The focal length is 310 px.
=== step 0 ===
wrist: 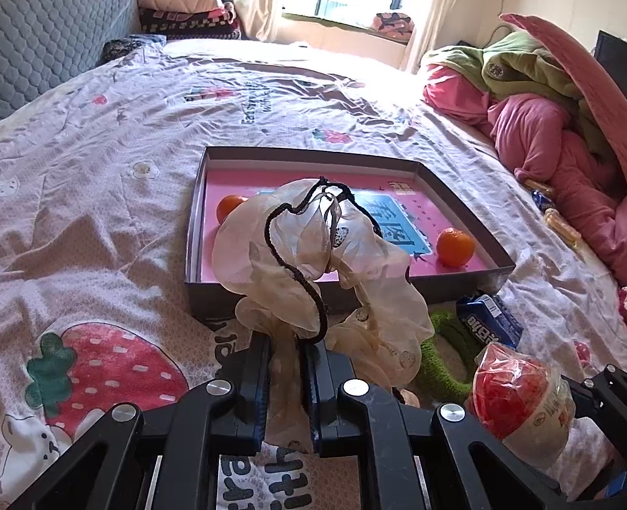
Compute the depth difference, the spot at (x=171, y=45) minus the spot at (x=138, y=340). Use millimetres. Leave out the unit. 933
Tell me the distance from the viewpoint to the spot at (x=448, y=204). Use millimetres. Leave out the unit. 372
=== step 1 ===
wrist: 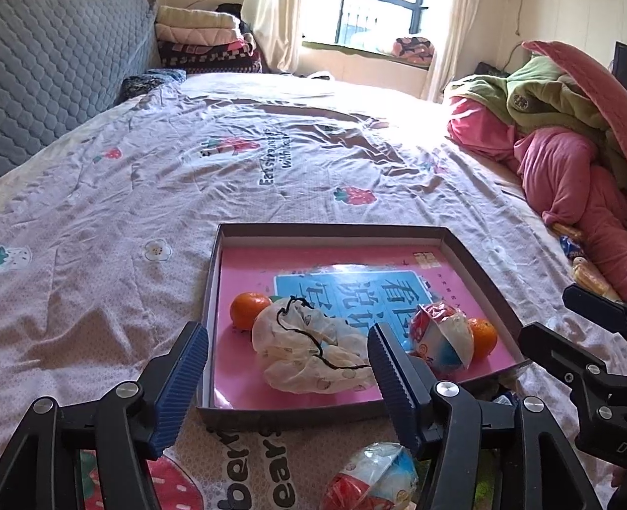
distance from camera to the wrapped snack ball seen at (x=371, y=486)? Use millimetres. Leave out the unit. 131
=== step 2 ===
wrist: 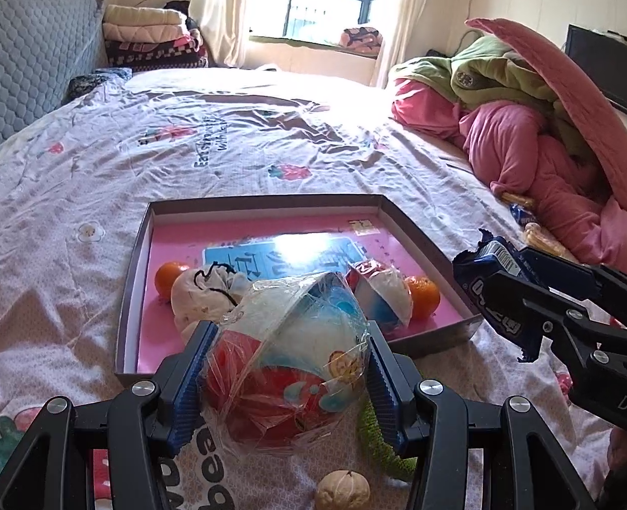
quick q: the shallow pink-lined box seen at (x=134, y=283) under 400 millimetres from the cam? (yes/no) yes
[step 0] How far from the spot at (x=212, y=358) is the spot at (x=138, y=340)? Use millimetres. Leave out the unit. 49
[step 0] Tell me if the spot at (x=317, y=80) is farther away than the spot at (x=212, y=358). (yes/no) yes
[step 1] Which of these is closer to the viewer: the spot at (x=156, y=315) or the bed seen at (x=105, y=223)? spot at (x=156, y=315)
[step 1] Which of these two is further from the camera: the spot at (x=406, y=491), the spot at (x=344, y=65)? spot at (x=344, y=65)
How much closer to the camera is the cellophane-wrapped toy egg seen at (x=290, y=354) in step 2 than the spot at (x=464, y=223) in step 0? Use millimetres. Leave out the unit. 258
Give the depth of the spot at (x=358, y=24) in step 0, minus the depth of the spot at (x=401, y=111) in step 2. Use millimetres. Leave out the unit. 1587
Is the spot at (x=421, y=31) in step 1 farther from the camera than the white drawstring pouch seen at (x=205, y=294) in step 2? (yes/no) yes
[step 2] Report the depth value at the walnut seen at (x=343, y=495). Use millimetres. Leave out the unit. 136
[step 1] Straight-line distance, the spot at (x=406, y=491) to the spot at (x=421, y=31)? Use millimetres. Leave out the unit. 3960
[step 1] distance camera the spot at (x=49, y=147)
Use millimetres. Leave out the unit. 525
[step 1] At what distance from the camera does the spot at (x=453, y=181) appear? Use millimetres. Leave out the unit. 609
